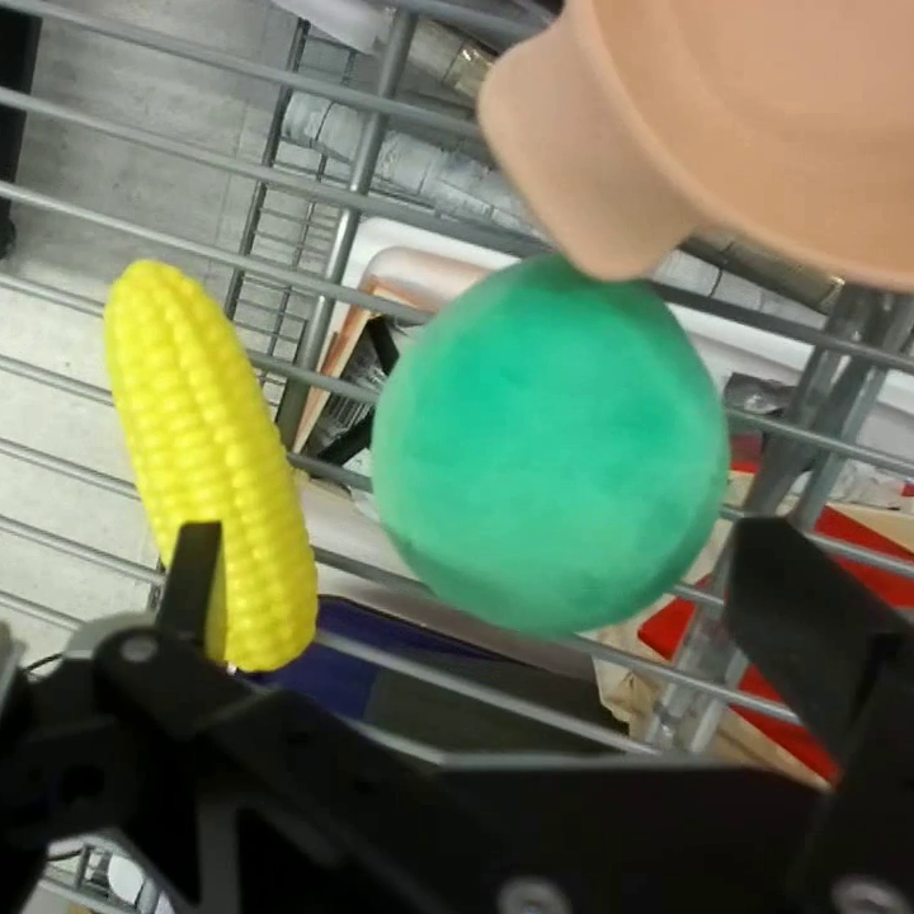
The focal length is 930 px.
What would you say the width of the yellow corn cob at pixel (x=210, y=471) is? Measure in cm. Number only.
3.3
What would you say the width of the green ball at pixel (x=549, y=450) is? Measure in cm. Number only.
6.6
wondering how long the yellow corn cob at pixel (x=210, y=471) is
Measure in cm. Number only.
9.4
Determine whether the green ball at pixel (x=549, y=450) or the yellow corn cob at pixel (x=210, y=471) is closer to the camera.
green ball
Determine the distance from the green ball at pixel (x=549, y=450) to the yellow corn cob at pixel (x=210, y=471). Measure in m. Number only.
0.071
